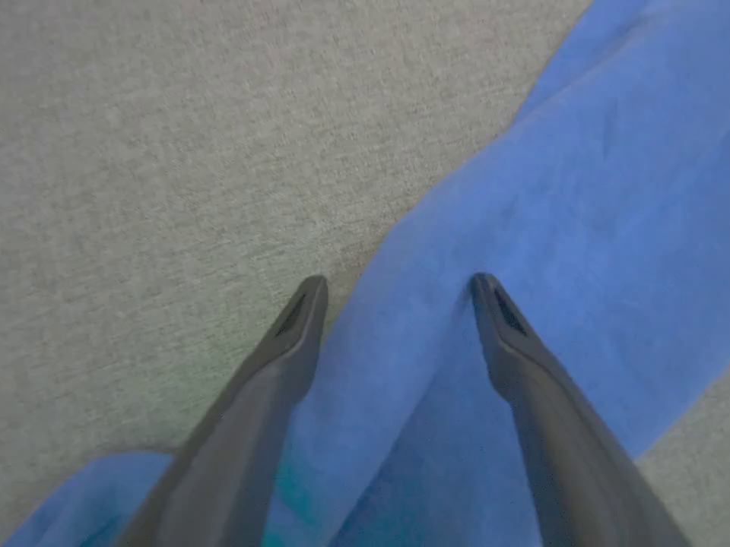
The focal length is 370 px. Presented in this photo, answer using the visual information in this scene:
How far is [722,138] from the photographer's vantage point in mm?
112

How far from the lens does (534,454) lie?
66 millimetres

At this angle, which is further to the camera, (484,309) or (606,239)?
(606,239)

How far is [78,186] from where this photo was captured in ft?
0.394

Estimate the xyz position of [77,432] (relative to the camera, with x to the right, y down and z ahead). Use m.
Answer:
(-0.085, 0.047, 0.113)

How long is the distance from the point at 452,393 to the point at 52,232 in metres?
0.134

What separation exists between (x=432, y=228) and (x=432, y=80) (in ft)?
0.172

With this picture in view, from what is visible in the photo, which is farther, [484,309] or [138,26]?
[138,26]

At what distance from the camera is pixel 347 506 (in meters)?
0.105

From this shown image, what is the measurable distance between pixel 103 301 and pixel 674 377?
17.7 centimetres

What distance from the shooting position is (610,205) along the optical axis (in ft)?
0.363

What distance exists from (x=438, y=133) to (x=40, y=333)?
0.453 feet

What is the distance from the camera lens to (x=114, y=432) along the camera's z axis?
0.113m

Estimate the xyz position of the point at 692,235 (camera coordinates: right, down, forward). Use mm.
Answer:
(106, -12, 112)

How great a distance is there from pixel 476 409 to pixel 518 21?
0.424ft

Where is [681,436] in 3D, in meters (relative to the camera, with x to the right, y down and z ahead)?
(0.101, 0.052, 0.111)

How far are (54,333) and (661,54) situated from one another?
0.208m

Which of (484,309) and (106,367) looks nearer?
(484,309)

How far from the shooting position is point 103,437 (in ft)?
0.370

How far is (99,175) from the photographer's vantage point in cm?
12.0

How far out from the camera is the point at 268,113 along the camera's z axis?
0.120 metres
